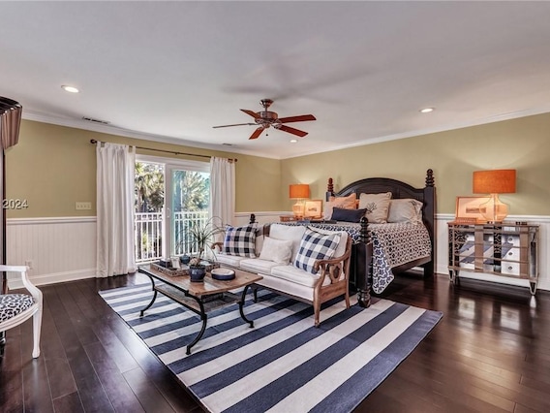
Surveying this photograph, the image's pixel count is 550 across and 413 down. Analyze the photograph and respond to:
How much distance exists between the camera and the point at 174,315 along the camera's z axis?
9.54ft

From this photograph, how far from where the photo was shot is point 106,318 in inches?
111

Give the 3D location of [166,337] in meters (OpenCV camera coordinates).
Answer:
(-0.99, 1.19, 2.43)

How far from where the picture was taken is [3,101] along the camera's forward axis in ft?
6.74

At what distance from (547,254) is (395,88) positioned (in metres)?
3.20

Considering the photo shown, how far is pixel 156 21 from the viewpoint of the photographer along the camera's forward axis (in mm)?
1915

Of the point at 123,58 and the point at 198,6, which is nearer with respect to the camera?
the point at 198,6

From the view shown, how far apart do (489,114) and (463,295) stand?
264 centimetres

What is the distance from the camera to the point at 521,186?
411 cm

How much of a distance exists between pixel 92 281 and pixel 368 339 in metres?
4.05

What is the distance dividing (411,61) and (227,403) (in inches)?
122

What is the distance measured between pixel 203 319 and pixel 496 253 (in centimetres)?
412

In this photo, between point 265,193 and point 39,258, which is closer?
point 39,258

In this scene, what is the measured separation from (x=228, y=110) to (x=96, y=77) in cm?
157

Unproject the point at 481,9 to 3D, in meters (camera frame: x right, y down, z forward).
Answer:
(1.38, -1.32, 1.90)

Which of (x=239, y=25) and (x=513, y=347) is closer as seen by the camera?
(x=239, y=25)

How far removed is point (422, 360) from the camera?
86.1 inches

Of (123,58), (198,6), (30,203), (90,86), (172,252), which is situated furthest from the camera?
(172,252)

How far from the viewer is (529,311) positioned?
10.5 ft

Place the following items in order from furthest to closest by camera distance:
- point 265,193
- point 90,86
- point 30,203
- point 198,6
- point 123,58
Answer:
point 265,193 → point 30,203 → point 90,86 → point 123,58 → point 198,6

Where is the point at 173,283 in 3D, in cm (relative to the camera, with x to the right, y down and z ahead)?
(-94, 71, 247)

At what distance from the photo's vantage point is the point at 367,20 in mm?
1968

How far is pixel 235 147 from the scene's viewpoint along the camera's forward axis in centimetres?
633
